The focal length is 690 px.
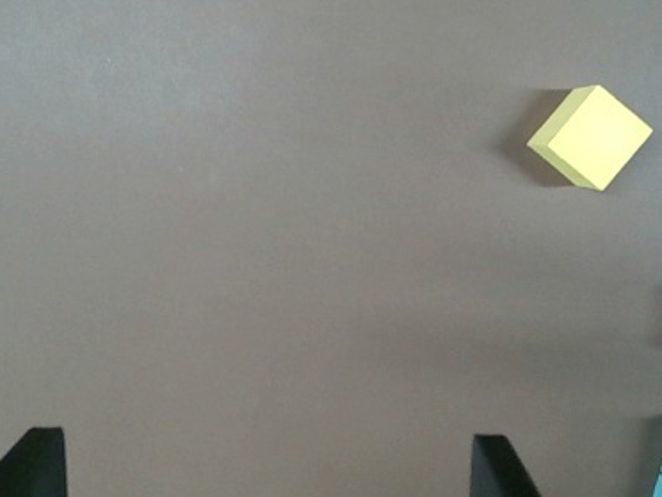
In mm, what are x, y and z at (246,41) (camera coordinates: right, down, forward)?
(-75, -183, 601)

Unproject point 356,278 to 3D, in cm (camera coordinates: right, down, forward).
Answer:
(2.4, 2.7, 63.5)

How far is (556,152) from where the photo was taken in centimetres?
55.8

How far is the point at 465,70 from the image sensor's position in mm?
607

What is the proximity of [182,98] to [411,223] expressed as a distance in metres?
0.235

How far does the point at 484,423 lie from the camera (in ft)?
2.160

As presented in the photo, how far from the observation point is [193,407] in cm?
65.4

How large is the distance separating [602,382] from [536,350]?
2.75 inches

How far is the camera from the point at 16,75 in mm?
604

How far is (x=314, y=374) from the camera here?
649 mm

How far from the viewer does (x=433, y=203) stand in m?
0.625

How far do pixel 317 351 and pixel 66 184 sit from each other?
10.88 inches

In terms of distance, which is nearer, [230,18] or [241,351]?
[230,18]

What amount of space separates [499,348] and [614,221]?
0.510 ft

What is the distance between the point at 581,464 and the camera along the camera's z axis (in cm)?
66.7

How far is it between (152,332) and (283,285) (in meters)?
0.131

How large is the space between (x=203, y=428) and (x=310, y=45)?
36.8 centimetres

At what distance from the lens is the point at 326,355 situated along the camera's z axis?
0.646 meters

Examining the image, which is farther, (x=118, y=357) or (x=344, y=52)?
(x=118, y=357)

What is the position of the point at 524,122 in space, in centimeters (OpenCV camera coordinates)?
(17.2, -11.3, 61.4)

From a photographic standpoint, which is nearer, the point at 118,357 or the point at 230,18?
the point at 230,18
